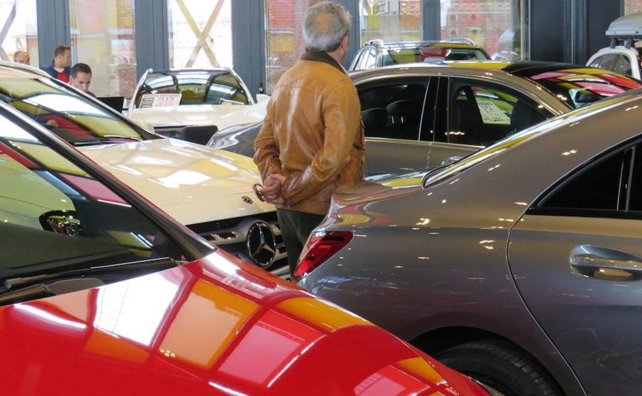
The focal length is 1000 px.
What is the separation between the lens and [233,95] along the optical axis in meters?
13.7

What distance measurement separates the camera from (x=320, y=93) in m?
4.62

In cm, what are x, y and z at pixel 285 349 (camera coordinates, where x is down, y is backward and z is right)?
(33, -216, -8)

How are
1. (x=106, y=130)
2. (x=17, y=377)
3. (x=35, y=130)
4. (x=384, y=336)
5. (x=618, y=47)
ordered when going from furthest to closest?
(x=618, y=47) → (x=106, y=130) → (x=35, y=130) → (x=384, y=336) → (x=17, y=377)

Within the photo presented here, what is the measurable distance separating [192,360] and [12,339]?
1.15 feet

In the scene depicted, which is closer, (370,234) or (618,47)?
(370,234)

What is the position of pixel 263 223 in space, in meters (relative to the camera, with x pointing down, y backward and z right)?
(0.14, -5.21, -0.30)

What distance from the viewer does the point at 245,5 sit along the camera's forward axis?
67.3 ft

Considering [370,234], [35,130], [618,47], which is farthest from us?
[618,47]

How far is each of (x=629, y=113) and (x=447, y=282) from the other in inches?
32.0

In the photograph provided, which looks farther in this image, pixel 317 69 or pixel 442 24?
pixel 442 24

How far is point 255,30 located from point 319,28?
16.1 meters

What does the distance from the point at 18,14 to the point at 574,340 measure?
740 inches

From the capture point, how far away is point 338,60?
4777mm

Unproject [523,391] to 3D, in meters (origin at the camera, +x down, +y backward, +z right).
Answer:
(0.62, -3.20, 0.65)

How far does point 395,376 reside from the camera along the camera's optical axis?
2.24 metres

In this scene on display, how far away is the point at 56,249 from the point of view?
266cm

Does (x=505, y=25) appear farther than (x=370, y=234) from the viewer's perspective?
Yes

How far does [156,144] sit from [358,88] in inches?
61.9

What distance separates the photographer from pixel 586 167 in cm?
325

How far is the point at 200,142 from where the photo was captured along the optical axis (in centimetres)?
744

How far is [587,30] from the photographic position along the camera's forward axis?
1997 centimetres

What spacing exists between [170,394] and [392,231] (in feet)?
5.79
